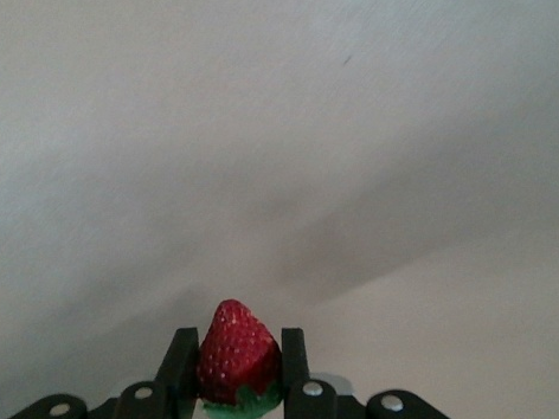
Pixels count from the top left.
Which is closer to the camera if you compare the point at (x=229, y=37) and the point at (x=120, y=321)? the point at (x=229, y=37)
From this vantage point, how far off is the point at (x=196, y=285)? 22.0 centimetres
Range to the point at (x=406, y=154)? 20.6 centimetres
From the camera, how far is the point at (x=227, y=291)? 22.1 centimetres
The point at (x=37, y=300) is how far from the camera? 22.0 centimetres
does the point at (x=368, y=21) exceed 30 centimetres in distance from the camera nope
